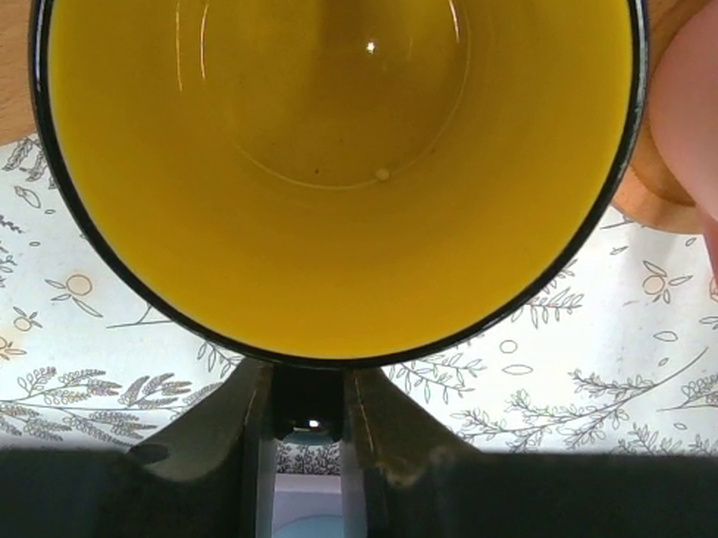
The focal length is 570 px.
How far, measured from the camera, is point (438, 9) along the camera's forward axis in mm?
143

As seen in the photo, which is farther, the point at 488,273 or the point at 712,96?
the point at 712,96

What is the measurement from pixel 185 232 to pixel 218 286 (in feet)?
0.039

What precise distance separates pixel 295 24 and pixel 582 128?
8.5cm

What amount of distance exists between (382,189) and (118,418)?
145 mm

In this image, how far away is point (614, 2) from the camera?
81 mm

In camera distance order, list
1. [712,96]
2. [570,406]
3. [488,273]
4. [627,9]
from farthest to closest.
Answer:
[570,406] > [712,96] > [488,273] > [627,9]

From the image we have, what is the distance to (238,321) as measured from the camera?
94 mm

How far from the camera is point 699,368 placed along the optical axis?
22.6cm

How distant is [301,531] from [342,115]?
17.1 centimetres

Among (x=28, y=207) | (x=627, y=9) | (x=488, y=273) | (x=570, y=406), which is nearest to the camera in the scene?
(x=627, y=9)

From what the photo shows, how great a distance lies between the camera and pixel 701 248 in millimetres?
205

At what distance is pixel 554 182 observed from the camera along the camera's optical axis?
0.099 metres

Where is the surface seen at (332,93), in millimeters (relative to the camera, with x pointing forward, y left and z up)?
(154, 7, 48)

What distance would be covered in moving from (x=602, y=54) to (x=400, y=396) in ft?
0.208

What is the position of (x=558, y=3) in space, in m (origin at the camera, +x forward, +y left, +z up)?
(0.095, -0.032, 0.043)

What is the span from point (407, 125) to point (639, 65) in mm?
78

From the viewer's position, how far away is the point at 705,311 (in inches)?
8.49

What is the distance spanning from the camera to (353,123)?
0.509 ft

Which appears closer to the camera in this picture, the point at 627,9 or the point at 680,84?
the point at 627,9

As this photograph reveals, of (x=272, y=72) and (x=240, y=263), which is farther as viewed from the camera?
(x=272, y=72)

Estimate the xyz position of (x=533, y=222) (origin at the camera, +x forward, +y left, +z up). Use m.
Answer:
(0.100, -0.030, 0.008)

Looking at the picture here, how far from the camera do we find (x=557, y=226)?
95 mm
